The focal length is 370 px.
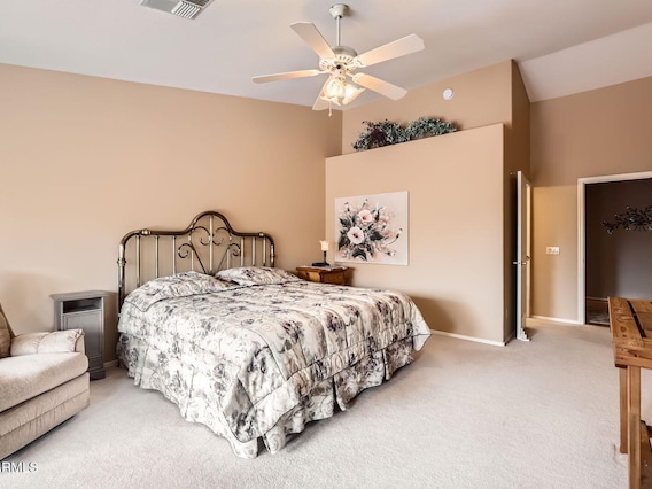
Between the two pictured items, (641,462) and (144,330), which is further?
(144,330)

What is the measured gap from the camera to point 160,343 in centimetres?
300

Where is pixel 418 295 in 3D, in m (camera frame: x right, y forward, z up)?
(1.25, 5.06, -0.69)

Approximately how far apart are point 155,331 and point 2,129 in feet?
7.73

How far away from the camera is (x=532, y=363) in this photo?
381 cm

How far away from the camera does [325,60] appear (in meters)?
2.94

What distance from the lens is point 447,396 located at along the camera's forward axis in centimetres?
304

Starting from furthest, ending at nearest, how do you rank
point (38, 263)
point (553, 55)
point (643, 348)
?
point (553, 55)
point (38, 263)
point (643, 348)

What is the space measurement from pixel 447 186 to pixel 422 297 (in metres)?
1.49

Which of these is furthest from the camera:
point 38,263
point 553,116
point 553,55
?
point 553,116

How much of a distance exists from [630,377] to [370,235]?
3828 mm

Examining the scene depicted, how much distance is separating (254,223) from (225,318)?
2.49 metres

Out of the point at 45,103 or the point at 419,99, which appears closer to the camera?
the point at 45,103

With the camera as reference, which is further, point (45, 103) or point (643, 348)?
point (45, 103)

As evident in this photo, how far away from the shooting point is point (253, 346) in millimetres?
2271

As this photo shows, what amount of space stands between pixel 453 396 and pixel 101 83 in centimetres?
451

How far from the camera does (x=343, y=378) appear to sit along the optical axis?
2890mm

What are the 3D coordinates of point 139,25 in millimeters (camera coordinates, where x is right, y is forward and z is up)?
(-1598, 3195, 1873)

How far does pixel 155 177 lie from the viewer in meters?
4.18

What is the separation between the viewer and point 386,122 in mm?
5337

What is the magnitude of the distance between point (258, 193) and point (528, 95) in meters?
4.17

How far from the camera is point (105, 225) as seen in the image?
3867 millimetres

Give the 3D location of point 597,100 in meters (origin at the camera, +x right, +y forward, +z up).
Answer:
(3.73, 5.17, 1.98)
